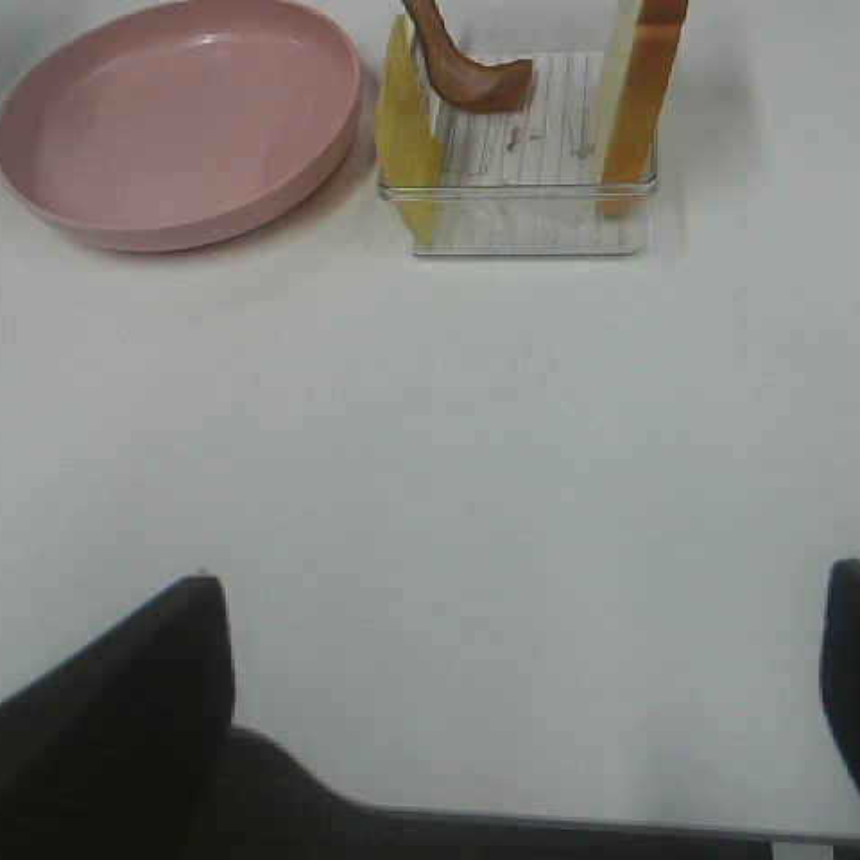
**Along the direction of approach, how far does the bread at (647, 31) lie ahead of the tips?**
11.9 in

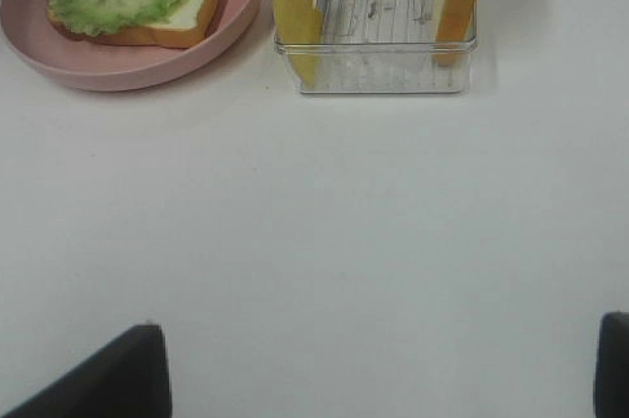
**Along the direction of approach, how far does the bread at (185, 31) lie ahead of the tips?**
15.0 in

